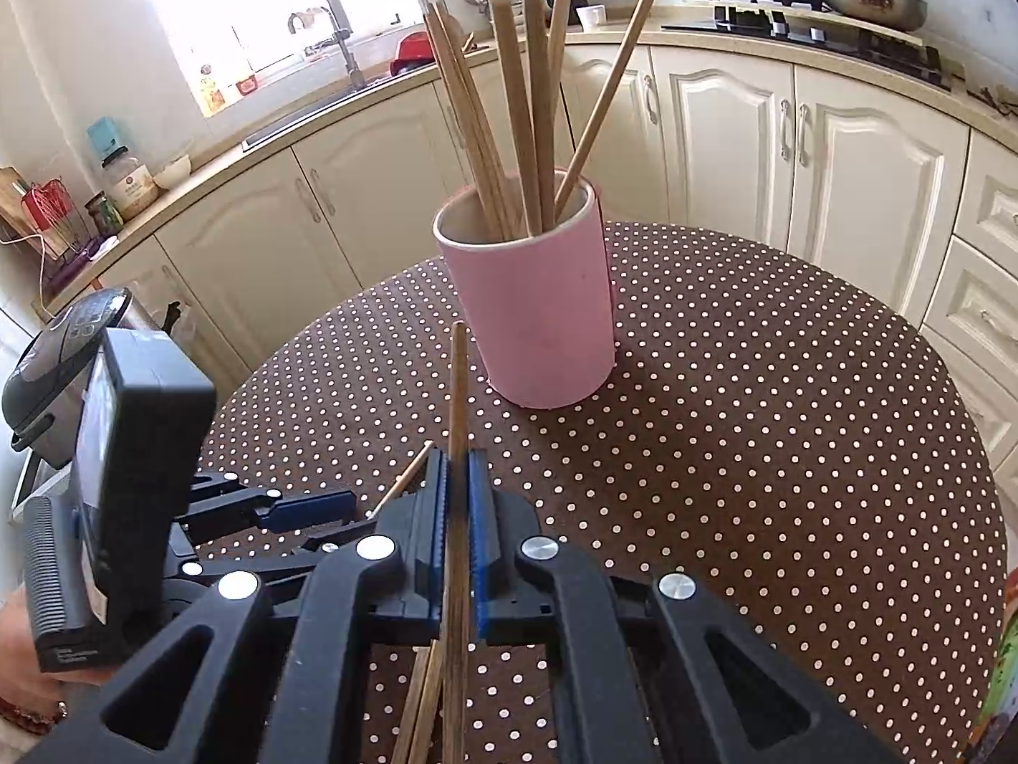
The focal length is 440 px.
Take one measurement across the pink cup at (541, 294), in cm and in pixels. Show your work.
Actual size ~ 7.4 cm
Edges: (463, 305), (610, 285)
Size in pixels = sqrt((610 - 463)**2 + (305 - 285)**2) = 148 px
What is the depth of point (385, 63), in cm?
142.9
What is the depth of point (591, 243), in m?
0.187
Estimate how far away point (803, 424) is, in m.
0.177
